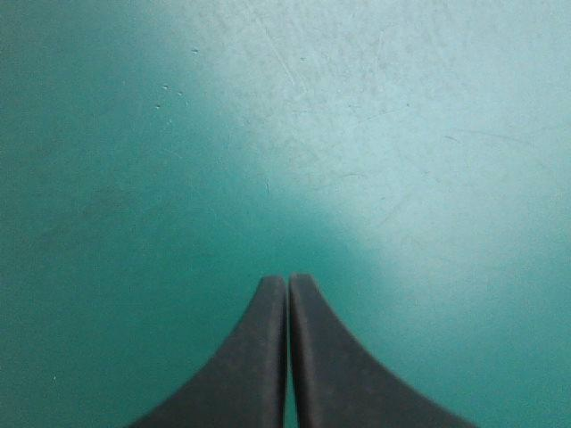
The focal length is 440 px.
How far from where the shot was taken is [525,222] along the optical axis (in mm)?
259

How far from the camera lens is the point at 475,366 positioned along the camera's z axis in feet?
0.842

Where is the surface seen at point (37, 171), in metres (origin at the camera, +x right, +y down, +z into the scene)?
(-0.158, -0.013, 0.288)

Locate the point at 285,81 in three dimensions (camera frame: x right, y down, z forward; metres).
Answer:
(0.003, -0.069, 0.276)

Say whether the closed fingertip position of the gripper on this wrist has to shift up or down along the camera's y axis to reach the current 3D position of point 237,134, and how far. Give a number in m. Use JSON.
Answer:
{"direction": "up", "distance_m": 0.068}

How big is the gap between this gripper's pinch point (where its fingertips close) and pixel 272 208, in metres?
0.154

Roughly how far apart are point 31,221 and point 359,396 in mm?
281

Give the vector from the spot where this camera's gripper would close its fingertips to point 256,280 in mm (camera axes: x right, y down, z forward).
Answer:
(-17, 23, 151)

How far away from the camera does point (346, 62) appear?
0.899 feet

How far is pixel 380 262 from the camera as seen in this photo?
0.265 metres

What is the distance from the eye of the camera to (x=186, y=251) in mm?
277

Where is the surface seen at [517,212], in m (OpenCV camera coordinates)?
(0.138, 0.012, 0.260)

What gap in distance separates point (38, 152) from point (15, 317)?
4.23 inches

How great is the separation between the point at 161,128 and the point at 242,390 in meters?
0.236

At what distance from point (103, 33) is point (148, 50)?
0.032 metres

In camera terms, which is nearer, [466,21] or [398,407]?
[398,407]

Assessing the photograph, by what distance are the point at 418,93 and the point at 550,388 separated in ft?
0.609

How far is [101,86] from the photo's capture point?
0.287 metres

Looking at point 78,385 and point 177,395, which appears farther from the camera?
point 78,385

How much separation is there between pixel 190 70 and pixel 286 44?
6.3cm

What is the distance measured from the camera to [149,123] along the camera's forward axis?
0.283 metres

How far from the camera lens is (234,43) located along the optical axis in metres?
0.280

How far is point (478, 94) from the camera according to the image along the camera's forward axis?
266mm

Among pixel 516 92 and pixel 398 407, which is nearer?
pixel 398 407

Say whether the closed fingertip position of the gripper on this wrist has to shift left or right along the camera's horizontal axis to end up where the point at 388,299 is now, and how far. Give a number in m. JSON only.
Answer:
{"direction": "right", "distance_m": 0.062}
